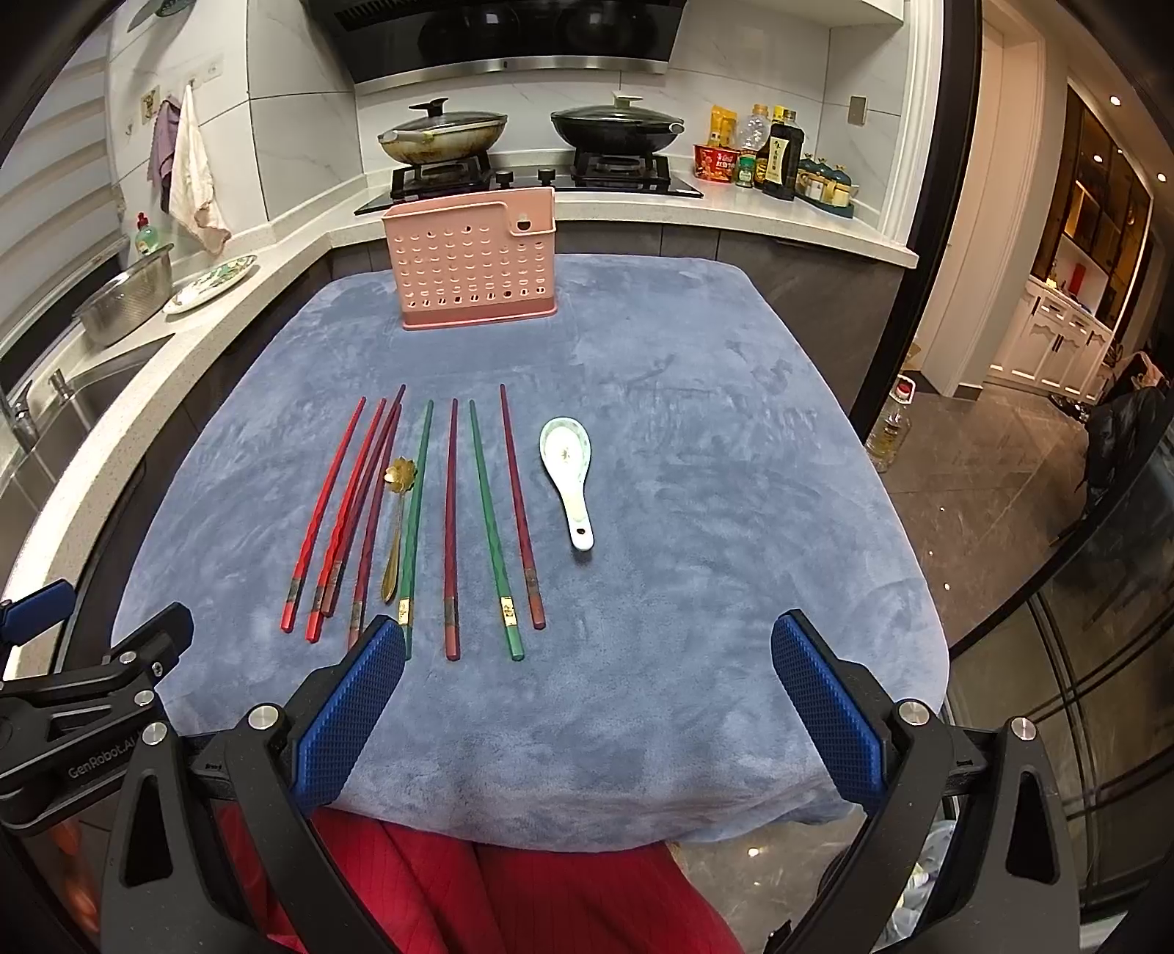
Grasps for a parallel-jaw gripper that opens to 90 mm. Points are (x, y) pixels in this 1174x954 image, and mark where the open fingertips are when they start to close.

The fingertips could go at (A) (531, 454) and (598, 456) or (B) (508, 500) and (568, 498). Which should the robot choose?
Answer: A

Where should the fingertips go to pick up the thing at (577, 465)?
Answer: [[517, 455], [612, 463]]

